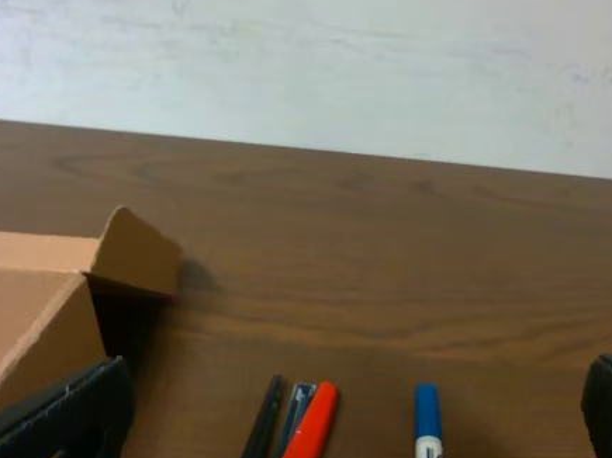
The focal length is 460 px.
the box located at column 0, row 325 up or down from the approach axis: down
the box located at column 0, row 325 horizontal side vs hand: left
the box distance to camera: 0.234 metres
